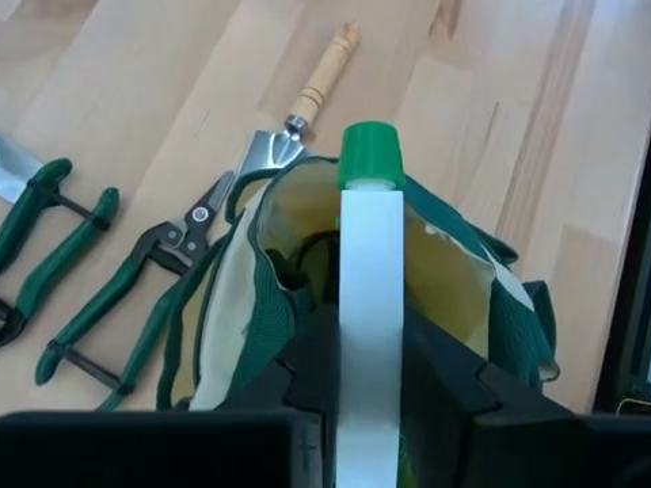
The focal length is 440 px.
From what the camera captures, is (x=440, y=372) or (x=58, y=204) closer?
(x=440, y=372)

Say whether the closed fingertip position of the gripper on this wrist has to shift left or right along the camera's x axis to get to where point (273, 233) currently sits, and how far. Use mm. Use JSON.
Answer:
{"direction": "left", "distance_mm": 28}

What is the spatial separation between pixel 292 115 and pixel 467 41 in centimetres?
15.8

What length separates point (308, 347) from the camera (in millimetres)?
79

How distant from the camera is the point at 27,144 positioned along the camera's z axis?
289mm

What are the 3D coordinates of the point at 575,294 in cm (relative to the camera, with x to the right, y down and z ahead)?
(17.2, 3.5, 30.2)

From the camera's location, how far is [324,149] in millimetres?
309

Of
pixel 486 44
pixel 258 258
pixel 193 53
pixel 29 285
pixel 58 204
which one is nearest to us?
pixel 258 258

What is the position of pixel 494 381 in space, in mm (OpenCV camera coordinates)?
(26, 21, 67)

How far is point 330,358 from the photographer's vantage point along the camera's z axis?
0.075 m

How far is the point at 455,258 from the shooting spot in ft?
0.500

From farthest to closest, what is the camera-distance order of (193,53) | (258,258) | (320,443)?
(193,53), (258,258), (320,443)

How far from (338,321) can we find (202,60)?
0.930 feet

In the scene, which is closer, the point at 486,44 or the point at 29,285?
the point at 29,285

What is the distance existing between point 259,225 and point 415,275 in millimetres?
58

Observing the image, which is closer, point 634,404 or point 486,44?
point 634,404

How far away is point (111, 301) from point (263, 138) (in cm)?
14.3

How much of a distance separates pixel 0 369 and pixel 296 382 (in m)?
0.270

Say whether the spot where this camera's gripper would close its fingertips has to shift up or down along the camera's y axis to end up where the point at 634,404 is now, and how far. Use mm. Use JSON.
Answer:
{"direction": "down", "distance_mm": 77}

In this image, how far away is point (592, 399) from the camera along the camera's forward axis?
0.285 m

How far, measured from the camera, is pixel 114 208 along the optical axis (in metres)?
0.276

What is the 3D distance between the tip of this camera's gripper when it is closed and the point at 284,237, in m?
0.057

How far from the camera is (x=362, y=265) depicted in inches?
3.75

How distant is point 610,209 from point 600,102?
88 mm

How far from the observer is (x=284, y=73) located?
321 mm

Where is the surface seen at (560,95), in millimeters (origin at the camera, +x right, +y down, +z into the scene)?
(182, -115, 340)

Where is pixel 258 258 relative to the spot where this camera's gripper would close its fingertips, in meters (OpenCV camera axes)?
(-0.032, -0.015, 0.041)
